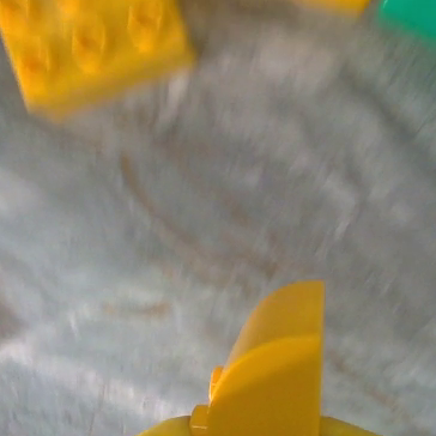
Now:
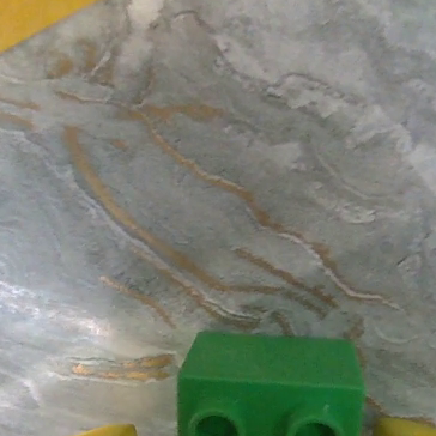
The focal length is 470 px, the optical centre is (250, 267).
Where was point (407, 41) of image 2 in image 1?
[320, 119]
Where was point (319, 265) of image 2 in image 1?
[269, 243]
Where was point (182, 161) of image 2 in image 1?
[189, 176]
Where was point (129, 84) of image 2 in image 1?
[163, 131]
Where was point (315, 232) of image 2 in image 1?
[266, 224]
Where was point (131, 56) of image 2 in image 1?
[165, 116]
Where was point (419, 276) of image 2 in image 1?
[327, 254]
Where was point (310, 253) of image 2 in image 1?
[263, 236]
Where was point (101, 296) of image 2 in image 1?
[129, 258]
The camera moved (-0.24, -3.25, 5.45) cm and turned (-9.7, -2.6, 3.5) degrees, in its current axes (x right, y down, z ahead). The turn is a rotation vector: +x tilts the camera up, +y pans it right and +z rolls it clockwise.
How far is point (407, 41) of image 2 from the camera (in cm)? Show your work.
In image 1: (320, 119)
Lens distortion: small
Corrected for the turn = (320, 119) rotated by (9.7, 2.6, -3.5) degrees = (335, 19)
Shift in x = 335 - 407 = -72 px
Pixels from centre = 335 - 250 = 85 px
Depth = (focal length × move right - pixels from centre × move ahead) / shift = (470 × (-0.24) - 85 × 5.45) / (-72) = (-112.8 - 463.25) / (-72) = -576.05 / (-72) = 8.0 cm
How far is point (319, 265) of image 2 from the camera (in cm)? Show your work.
In image 1: (269, 243)
Lens distortion: small
Corrected for the turn = (269, 243) rotated by (9.7, 2.6, -3.5) degrees = (287, 160)
Shift in y = 160 - 265 = -105 px
Pixels from centre = 160 - 267 = -107 px
Depth = (focal length × move down - pixels from centre × move ahead) / shift = (470 × (-3.25) - (-107) × 5.45) / (-105) = (-1527.5 - (-583.15)) / (-105) = -944.35 / (-105) = 9.0 cm
